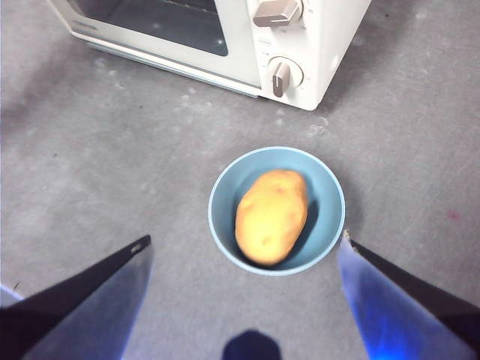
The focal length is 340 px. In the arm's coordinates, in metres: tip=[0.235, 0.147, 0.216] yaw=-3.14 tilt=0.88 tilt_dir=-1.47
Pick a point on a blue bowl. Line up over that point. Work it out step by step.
Blue bowl: pixel (328, 185)
Where the gripper would land: (269, 313)
Error right in the picture ≈ 0.059 m
Error up in the picture ≈ 0.105 m
Picture right, in the arm's axes = (cos(yaw), sin(yaw)) = (cos(-3.14), sin(-3.14)) = (-1.000, -0.002)
Picture up, in the arm's axes = (-sin(yaw), cos(yaw)) = (0.002, -1.000)
Move = error right · picture right + error up · picture up = 0.059 · (-1.000, -0.002) + 0.105 · (0.002, -1.000) = (-0.059, -0.105) m
Target = tip + move = (0.235, 0.147) + (-0.059, -0.105) = (0.176, 0.042) m
Distance to move = √((-0.059)² + (-0.105)²) = 0.120 m
Lined up already (within 0.02 m)? 0.120 ≥ 0.02, so no
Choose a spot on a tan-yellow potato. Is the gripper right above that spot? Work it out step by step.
Tan-yellow potato: pixel (271, 216)
Where the gripper would land: (269, 313)
Error right in the picture ≈ 0.006 m
Error up in the picture ≈ 0.071 m
Picture right, in the arm's axes = (cos(yaw), sin(yaw)) = (cos(-3.14), sin(-3.14)) = (-1.000, -0.002)
Picture up, in the arm's axes = (-sin(yaw), cos(yaw)) = (0.002, -1.000)
Move = error right · picture right + error up · picture up = 0.006 · (-1.000, -0.002) + 0.071 · (0.002, -1.000) = (-0.006, -0.071) m
Target = tip + move = (0.235, 0.147) + (-0.006, -0.071) = (0.229, 0.076) m
Distance to move = √((-0.006)² + (-0.071)²) = 0.071 m
Lined up (within 0.02 m)? 0.071 ≥ 0.02, so no
